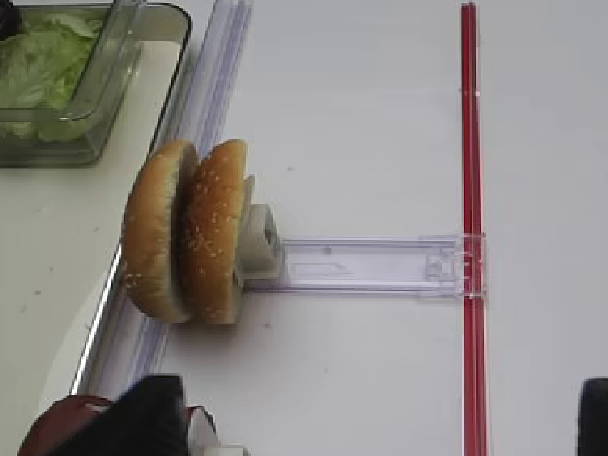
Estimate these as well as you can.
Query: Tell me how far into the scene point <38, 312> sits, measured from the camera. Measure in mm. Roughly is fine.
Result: 420
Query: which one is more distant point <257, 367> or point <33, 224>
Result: point <33, 224>
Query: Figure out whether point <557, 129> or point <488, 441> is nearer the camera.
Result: point <488, 441>
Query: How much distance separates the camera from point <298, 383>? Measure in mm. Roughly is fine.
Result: 374
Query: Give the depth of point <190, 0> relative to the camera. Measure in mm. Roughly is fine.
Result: 569
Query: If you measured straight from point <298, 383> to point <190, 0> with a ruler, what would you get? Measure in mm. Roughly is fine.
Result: 320
